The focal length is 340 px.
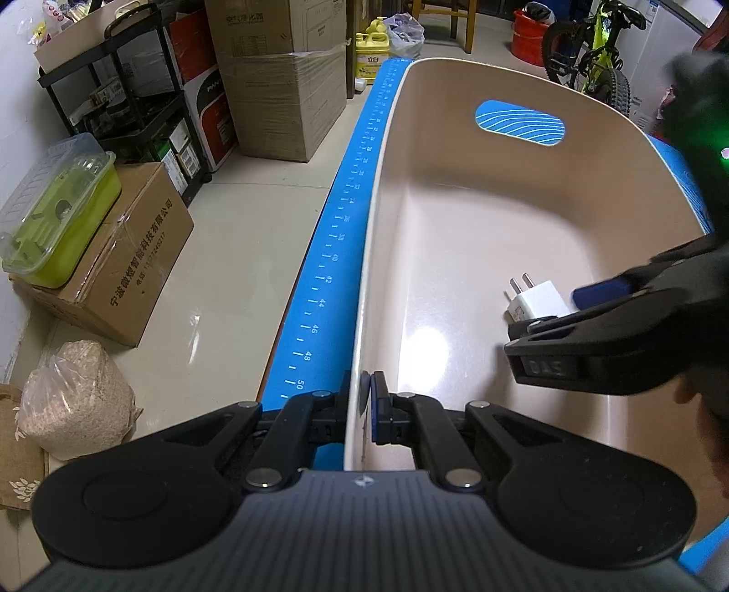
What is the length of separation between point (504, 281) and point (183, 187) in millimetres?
929

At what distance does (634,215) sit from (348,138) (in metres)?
0.996

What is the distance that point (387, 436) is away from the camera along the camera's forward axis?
3.94 inches

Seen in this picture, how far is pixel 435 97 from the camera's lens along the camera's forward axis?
0.223m

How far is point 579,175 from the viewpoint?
250 millimetres

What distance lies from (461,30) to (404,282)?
7.667 feet

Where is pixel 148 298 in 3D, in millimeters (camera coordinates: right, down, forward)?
(-523, 3, 703)

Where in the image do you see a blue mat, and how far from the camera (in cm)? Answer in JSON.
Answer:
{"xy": [329, 254], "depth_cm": 24.9}

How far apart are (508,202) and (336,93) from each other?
954 millimetres

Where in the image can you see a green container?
[59,214]

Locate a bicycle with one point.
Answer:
(592, 46)

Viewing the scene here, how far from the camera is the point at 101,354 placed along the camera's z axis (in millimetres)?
556

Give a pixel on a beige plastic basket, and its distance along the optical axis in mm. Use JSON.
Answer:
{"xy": [501, 218], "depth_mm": 277}

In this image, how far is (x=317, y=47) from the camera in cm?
73.5

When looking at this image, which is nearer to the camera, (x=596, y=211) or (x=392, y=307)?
(x=392, y=307)

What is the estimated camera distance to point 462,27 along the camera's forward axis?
66.14 inches

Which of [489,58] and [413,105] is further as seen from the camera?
[489,58]

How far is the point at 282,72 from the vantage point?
2.329 feet

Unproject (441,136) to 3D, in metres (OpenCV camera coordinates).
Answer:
(0.064, -0.134, 0.255)

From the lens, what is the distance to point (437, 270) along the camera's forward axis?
24.7 centimetres

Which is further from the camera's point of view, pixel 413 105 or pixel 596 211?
pixel 596 211
